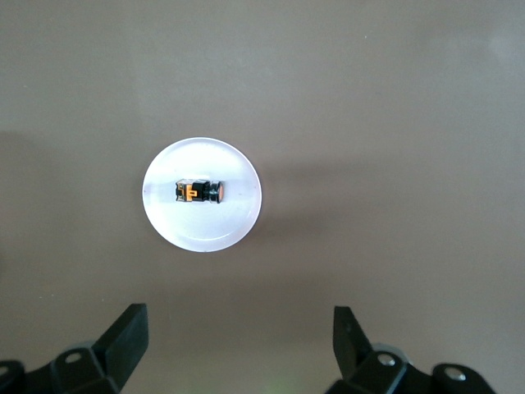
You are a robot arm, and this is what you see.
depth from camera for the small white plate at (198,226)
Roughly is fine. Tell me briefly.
The depth of the small white plate is 0.53 m.

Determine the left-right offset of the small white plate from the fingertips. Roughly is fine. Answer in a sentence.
Measured sideways from the fingers, the position of the small white plate is 0.10 m left.

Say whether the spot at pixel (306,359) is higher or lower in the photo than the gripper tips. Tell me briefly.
The spot at pixel (306,359) is lower in the photo.

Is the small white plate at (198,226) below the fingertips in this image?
No.

